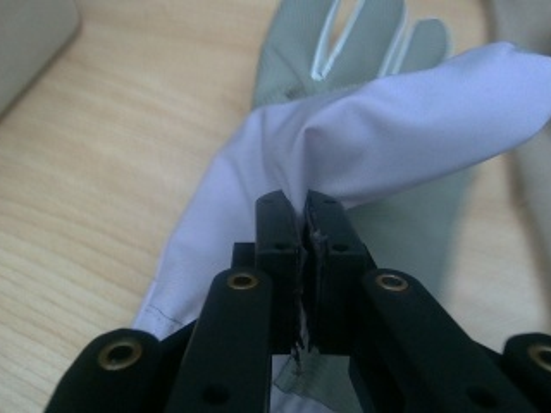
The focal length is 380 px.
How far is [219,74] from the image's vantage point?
221mm

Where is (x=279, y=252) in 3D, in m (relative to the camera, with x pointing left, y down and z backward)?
(-0.001, 0.009, -0.077)

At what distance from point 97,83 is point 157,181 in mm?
88

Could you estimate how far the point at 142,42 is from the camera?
0.239 meters

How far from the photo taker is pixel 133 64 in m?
0.230

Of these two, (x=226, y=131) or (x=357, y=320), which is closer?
(x=357, y=320)

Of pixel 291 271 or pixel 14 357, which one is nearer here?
pixel 291 271

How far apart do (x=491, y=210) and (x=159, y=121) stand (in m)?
0.173

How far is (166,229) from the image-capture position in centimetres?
17.7

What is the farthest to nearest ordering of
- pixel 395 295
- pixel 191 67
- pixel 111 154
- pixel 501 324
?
pixel 191 67 → pixel 111 154 → pixel 501 324 → pixel 395 295

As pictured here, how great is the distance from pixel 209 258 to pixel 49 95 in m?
0.156

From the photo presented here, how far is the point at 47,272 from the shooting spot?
0.170 metres

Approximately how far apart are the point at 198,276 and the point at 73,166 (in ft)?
0.326

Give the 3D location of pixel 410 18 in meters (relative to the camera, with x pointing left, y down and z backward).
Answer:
(-0.082, -0.115, -0.230)

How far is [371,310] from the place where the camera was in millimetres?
67

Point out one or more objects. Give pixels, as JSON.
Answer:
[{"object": "lilac glove", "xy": [376, 129]}, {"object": "grey glove", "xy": [350, 42]}]

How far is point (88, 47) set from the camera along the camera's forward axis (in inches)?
9.50

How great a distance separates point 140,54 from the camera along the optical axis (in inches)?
9.22
